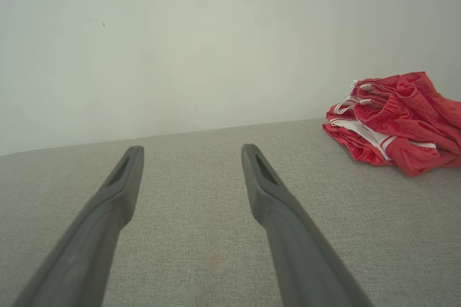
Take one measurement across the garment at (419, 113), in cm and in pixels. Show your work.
Actual size ≈ 11.5 cm
Endpoints: (417, 72), (423, 172)
Size in pixels = √((423 - 417)² + (172 - 72)²) = 100 px
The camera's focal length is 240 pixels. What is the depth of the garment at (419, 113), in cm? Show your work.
Depth = focal length × actual size / size in pixels = 240 × 11.5 / 100 = 27.6 cm
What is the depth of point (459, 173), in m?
0.27
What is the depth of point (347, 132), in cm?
36.1
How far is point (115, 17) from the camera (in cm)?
57.2
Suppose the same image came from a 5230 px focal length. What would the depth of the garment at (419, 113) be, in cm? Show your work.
Depth = focal length × actual size / size in pixels = 5230 × 11.5 / 100 = 601.5 cm
